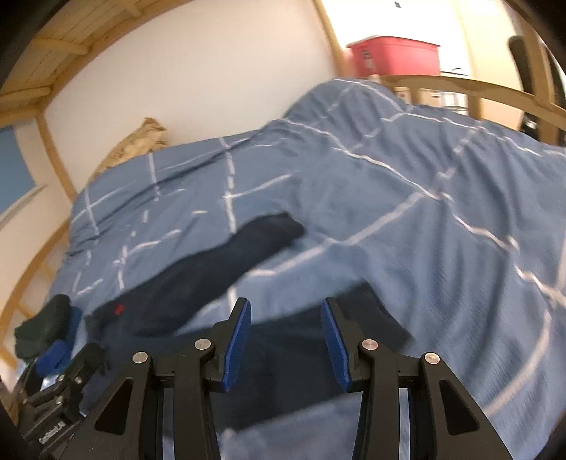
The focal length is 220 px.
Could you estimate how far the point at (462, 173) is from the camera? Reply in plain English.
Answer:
The point at (462, 173) sits about 275 mm away.
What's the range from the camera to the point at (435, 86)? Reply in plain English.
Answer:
Its depth is about 457 mm.
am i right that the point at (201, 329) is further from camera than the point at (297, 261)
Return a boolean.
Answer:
false
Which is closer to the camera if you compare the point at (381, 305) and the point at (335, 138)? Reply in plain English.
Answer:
It's the point at (381, 305).
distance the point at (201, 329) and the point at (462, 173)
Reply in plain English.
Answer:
Estimated: 467 mm.
